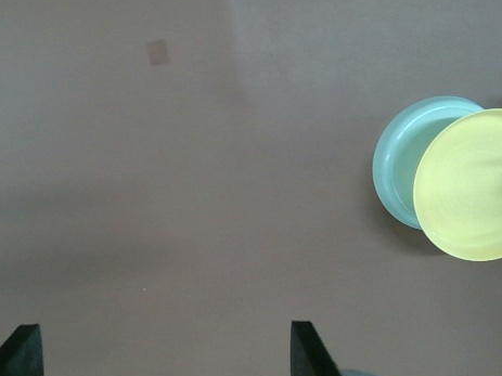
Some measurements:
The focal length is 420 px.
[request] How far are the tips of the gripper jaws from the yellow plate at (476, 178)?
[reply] Estimated at 430 millimeters.
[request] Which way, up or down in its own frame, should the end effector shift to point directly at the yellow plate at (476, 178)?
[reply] Move the gripper up.
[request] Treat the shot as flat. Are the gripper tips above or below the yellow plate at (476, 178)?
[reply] In the shot, the gripper tips are below the yellow plate at (476, 178).
